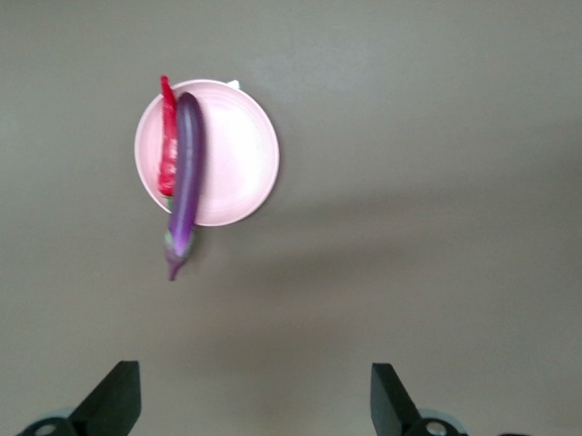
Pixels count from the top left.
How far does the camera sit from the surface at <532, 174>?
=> About 53.6 cm
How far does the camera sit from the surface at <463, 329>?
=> About 59.0 cm
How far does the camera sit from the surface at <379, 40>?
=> About 51.1 cm
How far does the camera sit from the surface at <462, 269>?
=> About 57.0 cm
